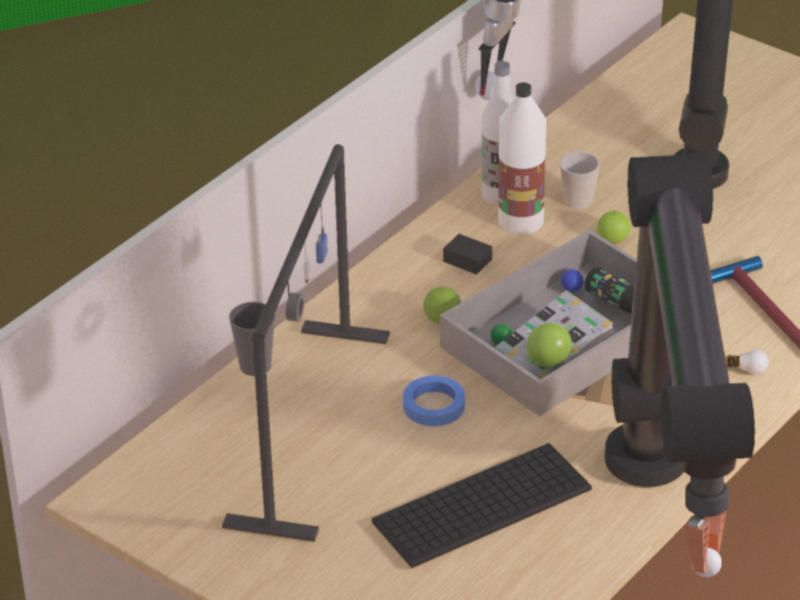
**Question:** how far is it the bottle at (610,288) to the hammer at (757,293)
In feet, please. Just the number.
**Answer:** 0.9

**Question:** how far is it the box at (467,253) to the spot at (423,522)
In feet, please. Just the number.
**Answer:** 2.4

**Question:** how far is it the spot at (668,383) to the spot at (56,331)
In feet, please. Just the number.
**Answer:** 3.4

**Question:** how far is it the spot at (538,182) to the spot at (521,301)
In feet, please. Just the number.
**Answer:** 0.8

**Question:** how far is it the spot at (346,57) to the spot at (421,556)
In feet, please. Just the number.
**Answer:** 8.3

